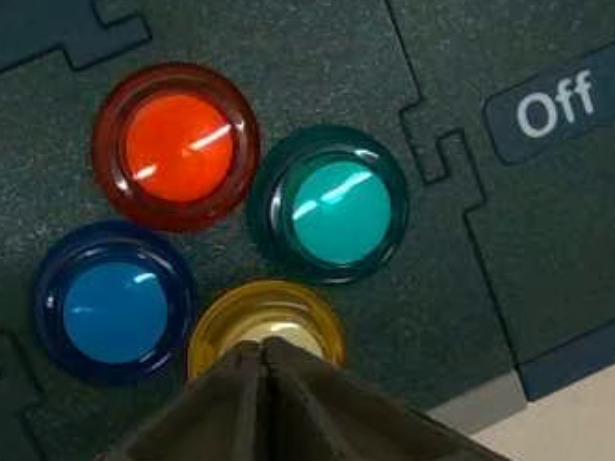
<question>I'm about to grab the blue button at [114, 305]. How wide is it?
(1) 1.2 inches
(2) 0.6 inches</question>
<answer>1</answer>
